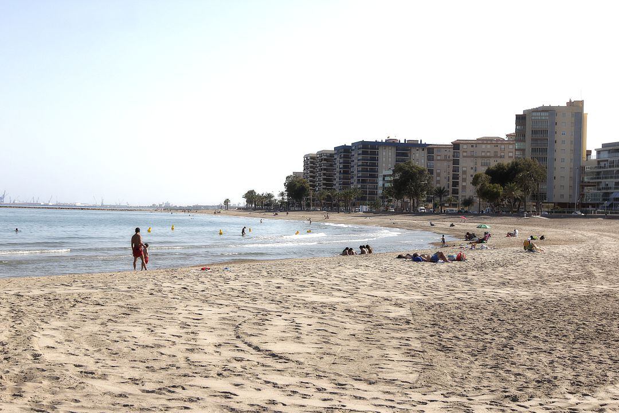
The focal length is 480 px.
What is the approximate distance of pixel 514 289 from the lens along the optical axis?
13.1 metres

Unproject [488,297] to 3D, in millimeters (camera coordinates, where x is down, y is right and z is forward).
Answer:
(2274, 4483, 11898)

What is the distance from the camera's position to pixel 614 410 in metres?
5.05

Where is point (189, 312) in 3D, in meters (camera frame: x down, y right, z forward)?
(2.12, -2.38, 9.48)

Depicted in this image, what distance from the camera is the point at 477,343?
25.1 ft

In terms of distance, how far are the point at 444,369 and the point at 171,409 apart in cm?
360

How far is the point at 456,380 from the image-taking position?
5996mm

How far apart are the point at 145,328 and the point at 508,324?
6654mm

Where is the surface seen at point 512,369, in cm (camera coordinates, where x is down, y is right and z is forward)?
(221, 275, 644)

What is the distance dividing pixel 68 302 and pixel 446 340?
316 inches

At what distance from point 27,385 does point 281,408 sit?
2.88 metres

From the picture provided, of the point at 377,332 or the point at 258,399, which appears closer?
the point at 258,399

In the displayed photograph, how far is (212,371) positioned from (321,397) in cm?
154

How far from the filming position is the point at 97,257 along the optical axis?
2739cm

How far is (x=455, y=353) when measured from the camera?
7121 mm

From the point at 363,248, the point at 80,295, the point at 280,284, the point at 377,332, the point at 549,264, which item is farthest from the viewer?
the point at 363,248

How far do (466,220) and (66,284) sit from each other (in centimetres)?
7275

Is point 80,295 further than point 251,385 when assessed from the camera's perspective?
Yes

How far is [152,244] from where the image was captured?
38.7 meters

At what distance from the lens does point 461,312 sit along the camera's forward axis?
1004 centimetres

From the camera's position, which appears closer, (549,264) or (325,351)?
(325,351)

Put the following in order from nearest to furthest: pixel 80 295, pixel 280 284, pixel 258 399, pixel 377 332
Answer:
pixel 258 399 → pixel 377 332 → pixel 80 295 → pixel 280 284

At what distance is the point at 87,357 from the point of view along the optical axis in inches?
252
